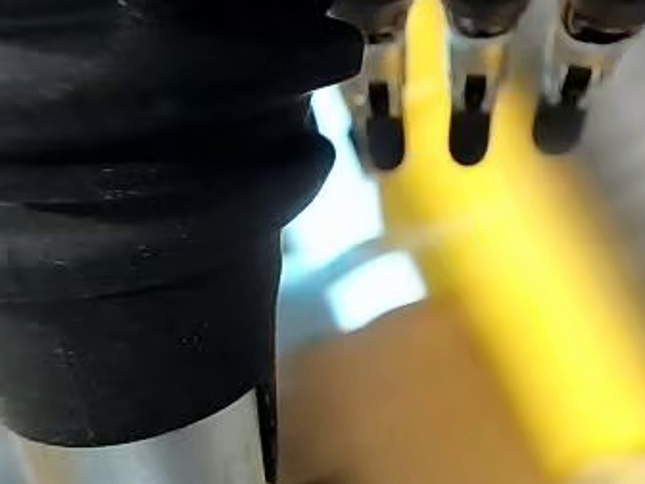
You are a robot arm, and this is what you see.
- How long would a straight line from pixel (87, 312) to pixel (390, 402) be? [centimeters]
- 81.3 centimetres.
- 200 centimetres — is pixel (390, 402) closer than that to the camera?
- Yes.
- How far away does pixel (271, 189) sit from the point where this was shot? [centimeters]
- 7.1 centimetres.
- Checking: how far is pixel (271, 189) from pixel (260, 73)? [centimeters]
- 1.5 centimetres.
